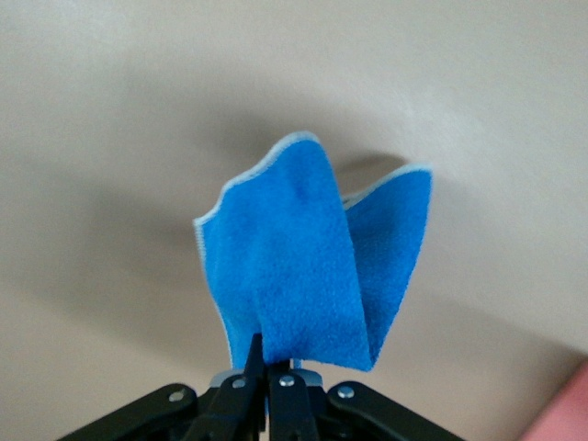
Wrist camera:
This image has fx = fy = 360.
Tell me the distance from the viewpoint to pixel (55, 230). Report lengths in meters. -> Roughly 0.321 m from the viewpoint.
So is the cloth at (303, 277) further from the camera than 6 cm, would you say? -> yep
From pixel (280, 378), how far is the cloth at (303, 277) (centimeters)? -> Estimated: 3.7 cm.
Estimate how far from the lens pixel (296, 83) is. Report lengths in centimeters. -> Roughly 25.8 cm from the viewpoint.
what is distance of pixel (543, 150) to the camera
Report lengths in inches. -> I'd estimate 9.7 in.
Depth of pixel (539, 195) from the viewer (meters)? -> It's roughly 0.254 m from the lens.
